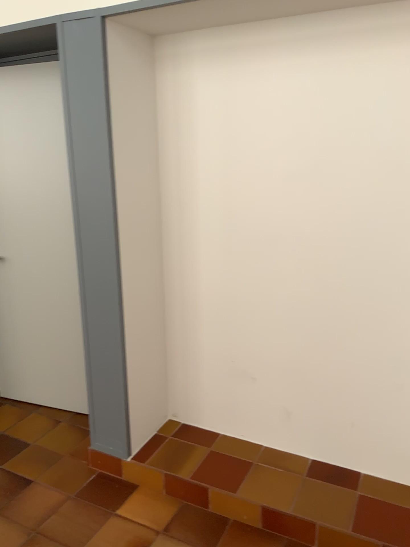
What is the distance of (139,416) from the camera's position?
245 centimetres

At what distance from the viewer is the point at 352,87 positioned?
71.9 inches

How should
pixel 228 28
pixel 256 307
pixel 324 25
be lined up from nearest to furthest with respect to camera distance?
1. pixel 324 25
2. pixel 228 28
3. pixel 256 307

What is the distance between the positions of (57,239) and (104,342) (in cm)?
79

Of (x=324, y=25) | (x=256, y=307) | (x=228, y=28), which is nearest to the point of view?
(x=324, y=25)

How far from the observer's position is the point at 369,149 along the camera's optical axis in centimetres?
185

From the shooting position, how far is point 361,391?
2.09 metres

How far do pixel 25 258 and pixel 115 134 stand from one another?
1128mm

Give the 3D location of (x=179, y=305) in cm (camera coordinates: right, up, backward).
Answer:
(-13, -20, -242)

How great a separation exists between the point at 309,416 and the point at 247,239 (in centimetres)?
93

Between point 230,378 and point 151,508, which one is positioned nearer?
point 151,508

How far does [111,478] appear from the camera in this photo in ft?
7.51

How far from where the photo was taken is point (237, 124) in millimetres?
2068

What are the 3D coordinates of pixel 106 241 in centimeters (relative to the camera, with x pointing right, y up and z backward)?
(-45, 12, -208)

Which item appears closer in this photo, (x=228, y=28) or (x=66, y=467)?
(x=228, y=28)

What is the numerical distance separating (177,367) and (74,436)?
0.76 metres

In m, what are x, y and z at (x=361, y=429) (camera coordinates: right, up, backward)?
(0.74, -0.76, -2.13)

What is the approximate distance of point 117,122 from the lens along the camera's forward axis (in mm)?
2039

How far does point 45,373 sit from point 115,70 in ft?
6.30

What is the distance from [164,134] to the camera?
2.24 metres

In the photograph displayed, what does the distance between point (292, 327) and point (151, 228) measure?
2.87ft

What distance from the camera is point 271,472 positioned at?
2.17 m

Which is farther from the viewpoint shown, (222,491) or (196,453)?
(196,453)
